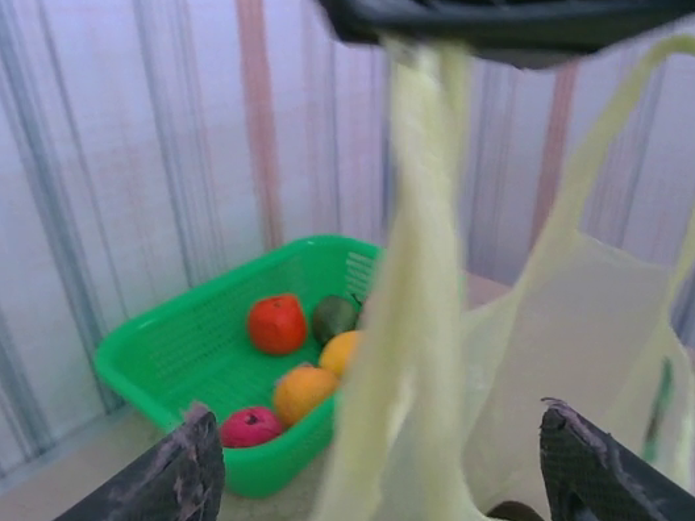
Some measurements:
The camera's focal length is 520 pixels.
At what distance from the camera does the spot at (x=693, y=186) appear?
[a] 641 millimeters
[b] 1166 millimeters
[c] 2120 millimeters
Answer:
[a] 641 millimeters
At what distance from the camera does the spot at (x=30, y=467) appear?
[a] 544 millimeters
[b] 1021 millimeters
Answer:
[a] 544 millimeters
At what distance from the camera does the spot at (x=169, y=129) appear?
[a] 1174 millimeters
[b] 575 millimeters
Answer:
[b] 575 millimeters
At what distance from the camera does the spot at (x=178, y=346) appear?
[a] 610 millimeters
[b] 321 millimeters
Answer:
[a] 610 millimeters
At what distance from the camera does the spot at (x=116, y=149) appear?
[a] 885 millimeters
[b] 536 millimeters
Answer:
[b] 536 millimeters
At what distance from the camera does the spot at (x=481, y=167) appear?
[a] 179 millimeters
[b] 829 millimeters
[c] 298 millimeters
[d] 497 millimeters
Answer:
[b] 829 millimeters
